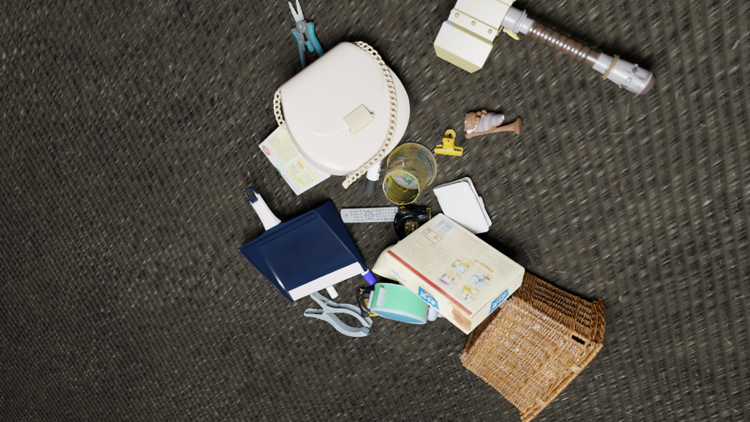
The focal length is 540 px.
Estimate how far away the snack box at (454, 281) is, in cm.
98.8
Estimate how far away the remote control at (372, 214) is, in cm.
111.7
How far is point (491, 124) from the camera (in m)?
0.931
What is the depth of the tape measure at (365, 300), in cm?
120.1
